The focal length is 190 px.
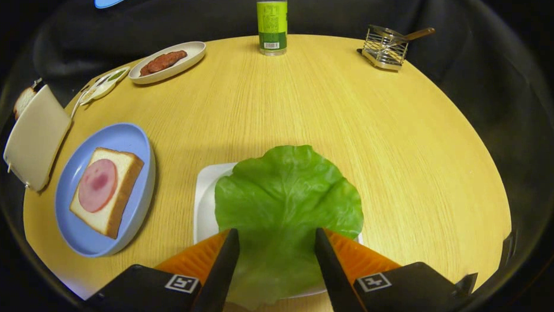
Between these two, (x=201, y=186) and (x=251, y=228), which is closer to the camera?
(x=251, y=228)

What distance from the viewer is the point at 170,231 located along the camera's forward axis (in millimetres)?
154

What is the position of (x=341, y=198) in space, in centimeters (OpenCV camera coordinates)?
(5.3, 4.0, 15.0)

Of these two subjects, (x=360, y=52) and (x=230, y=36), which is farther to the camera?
(x=230, y=36)

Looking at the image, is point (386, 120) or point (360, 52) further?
point (360, 52)

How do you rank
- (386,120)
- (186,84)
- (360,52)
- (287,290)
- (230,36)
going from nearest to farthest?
(287,290)
(386,120)
(186,84)
(360,52)
(230,36)

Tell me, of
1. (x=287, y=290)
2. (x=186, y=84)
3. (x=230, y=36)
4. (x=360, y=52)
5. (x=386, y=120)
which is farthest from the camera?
(x=230, y=36)

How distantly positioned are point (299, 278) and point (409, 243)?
0.109m

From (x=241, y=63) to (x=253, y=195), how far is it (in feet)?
1.060

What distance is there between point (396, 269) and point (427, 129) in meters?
0.245

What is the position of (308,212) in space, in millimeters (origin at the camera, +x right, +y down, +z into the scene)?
(25, 52, 147)

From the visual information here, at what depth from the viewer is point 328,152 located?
20.1cm

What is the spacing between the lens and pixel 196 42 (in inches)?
15.75

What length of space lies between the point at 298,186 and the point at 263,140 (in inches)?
3.32

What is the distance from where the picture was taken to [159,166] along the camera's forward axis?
0.202 m

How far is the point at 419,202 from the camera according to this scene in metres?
0.155

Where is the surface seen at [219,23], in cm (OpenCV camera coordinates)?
(-18.5, -48.7, 46.0)

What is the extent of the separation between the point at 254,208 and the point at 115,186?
15.4 cm

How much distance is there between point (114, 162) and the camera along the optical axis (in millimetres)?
169

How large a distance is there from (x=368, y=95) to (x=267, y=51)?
23.5cm

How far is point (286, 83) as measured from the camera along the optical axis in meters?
0.289

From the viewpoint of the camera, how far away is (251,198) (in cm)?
15.2

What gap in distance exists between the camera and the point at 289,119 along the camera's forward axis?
9.28 inches
